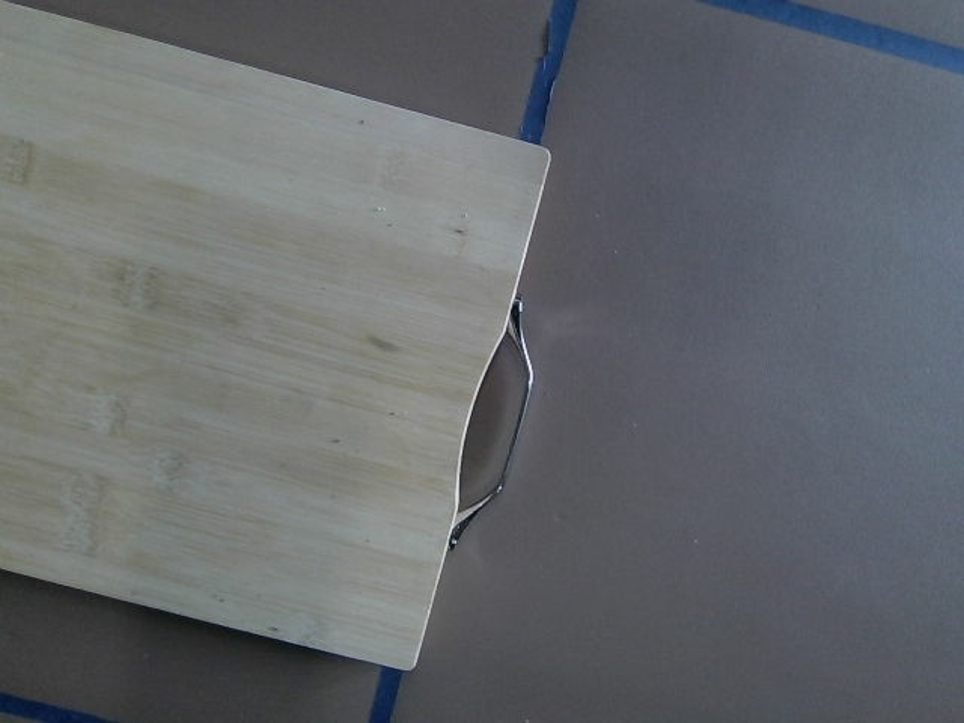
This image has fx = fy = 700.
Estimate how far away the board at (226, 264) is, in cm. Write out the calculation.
Real span ~ 24.0 cm
Edges: (138, 602), (276, 76)
Apparent span = sqrt((276 - 138)**2 + (602 - 76)**2) = 544 px
Distance = focal length * real span / apparent span = 700 * 24.0 / 544 = 30.9 cm
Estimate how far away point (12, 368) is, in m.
0.30
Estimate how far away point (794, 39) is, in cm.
30.4
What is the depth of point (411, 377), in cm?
30.5
